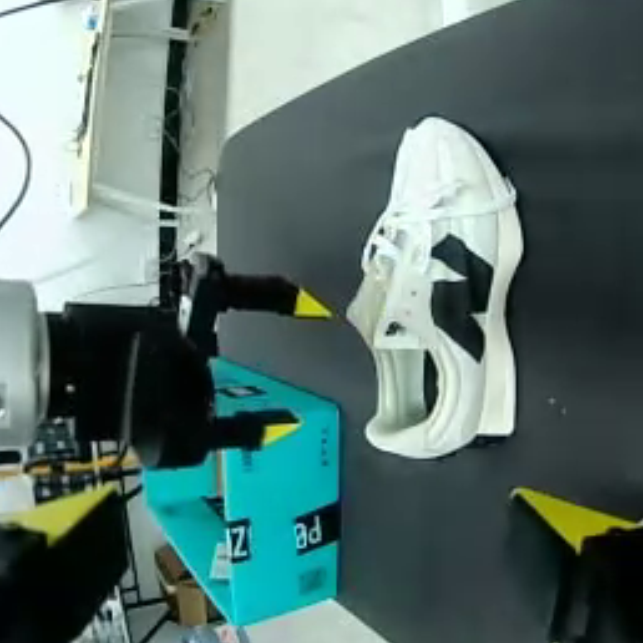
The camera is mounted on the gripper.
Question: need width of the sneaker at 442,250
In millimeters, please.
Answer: 120

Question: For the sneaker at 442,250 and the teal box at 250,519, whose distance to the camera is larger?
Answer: teal box

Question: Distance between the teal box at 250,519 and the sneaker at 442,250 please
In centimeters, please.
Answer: 38.0

